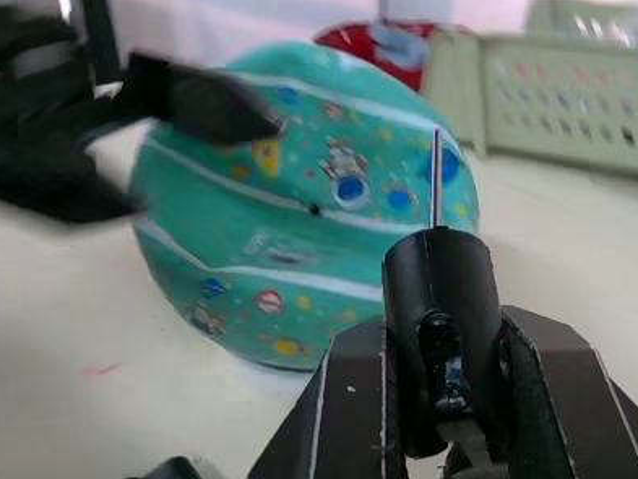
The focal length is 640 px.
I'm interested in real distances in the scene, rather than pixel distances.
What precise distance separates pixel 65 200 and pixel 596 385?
169 mm

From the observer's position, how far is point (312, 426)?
2.69 inches

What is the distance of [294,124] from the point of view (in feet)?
1.071

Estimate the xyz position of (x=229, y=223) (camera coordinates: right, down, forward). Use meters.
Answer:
(-0.043, -0.008, 0.324)

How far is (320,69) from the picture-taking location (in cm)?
31.8

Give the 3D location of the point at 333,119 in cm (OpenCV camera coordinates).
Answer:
(0.8, -5.8, 31.9)

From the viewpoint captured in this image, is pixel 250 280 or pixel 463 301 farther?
pixel 250 280

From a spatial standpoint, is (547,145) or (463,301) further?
(547,145)

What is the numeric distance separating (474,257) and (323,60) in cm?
23.9

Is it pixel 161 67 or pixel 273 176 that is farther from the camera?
pixel 273 176

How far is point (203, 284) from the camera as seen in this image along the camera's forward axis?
297mm

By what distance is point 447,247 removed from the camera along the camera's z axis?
0.097 m

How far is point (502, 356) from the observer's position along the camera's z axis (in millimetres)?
85

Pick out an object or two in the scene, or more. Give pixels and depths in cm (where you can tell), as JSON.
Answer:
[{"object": "ball", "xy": [299, 216], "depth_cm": 32.4}, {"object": "needle", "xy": [437, 177]}]

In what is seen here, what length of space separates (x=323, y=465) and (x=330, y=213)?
26.1cm

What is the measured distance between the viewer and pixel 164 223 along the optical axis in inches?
12.55

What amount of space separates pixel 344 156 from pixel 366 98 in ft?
0.098

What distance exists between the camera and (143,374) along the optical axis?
0.360 m
